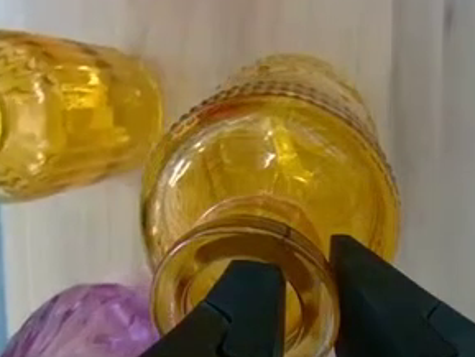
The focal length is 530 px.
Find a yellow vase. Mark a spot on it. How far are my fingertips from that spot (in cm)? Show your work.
Where the fingertips would meet: at (312, 260), depth: about 11.0 cm
Yellow vase: at (32, 114), depth: about 17.6 cm
Ahead = object depth - fingertip depth = 17.6 - 11.0 = 6.6 cm
Right of the fingertips: about -8.7 cm
Down from the fingertips: about -3.7 cm
Straight-line distance = sqrt(ahead^2 + right^2 + down^2) = sqrt(6.6^2 + (-8.7)^2 + (-3.7)^2) = 11.5 cm
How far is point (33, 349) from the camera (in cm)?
20.6
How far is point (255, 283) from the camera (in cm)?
8.1
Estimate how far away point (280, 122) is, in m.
0.122
